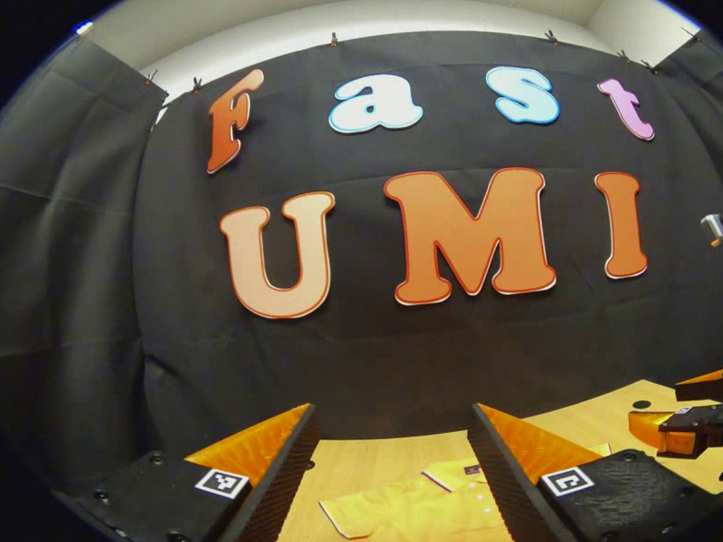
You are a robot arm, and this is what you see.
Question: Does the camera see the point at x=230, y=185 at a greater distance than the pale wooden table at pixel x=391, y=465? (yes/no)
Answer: yes

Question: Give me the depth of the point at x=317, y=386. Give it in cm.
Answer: 68.6 centimeters

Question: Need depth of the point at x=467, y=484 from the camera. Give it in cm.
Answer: 38.0 centimeters

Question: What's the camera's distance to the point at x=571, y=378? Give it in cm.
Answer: 57.7 centimeters

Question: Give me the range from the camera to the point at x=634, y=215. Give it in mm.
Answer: 542 millimeters

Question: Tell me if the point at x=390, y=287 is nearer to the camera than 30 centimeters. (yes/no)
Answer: no

